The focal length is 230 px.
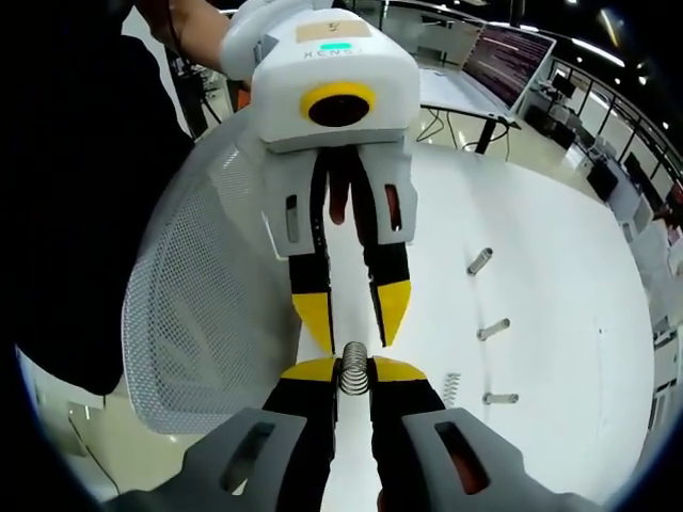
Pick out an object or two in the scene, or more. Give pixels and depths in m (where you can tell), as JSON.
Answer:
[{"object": "loose spring", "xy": [451, 387], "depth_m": 0.219}, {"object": "mesh chair", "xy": [203, 321]}]

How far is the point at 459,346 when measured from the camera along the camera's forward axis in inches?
9.68

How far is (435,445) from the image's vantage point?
1.65 inches

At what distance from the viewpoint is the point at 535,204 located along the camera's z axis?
394mm

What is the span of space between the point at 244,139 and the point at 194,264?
0.201 m

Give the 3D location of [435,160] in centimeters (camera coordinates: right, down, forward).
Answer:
(19.1, -22.4, 44.5)

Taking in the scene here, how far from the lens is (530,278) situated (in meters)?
0.294

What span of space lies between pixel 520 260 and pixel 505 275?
0.056 meters

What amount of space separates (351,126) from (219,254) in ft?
0.798

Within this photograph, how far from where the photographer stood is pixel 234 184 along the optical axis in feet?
0.920

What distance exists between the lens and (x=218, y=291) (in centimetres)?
24.3

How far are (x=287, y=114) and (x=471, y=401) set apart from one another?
0.316m

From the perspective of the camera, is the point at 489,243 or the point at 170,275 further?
the point at 489,243

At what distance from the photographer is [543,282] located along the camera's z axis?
0.951 ft

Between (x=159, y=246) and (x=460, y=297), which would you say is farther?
(x=460, y=297)

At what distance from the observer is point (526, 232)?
1.137 ft

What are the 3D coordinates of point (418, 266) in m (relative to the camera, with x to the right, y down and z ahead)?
(0.096, 0.008, 0.306)

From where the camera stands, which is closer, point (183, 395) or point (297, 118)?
point (297, 118)
